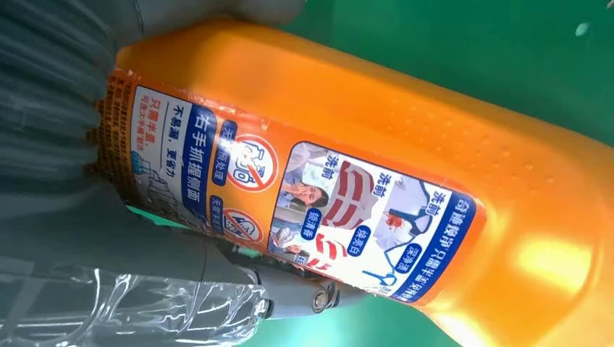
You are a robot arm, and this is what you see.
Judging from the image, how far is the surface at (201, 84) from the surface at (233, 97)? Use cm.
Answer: 1.0 centimeters
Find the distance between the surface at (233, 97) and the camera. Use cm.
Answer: 9.1 centimeters
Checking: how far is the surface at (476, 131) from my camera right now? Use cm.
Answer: 8.8 centimeters
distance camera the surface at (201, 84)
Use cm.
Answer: 9.2 centimeters
